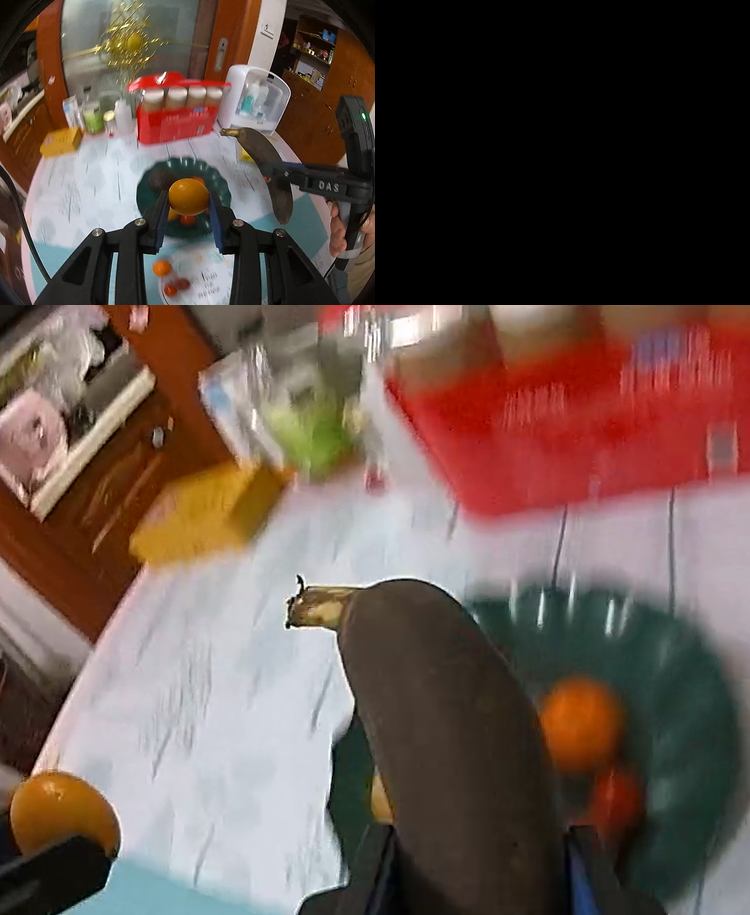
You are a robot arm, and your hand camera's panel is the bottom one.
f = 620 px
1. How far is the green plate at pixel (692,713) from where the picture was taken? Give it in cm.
Roughly 29.5 cm.
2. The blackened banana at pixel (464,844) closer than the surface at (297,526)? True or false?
true
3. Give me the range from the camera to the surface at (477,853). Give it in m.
The depth is 0.096 m.
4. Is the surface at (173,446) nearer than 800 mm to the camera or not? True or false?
false
